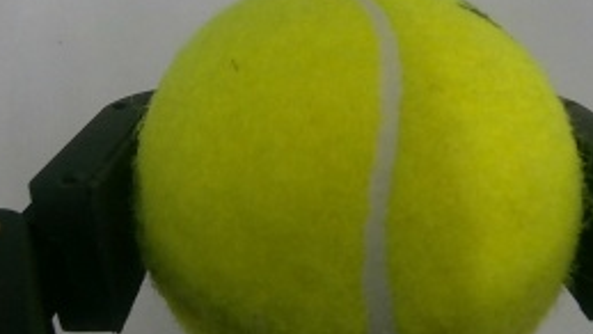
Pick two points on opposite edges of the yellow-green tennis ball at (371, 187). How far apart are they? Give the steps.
Actual size ≈ 6.3 cm
Edge pixels: (140, 187), (580, 187)
Apparent size = 580 - 140 = 440 px
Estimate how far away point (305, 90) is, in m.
0.063
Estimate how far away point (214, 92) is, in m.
0.067
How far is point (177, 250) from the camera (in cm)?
6.7
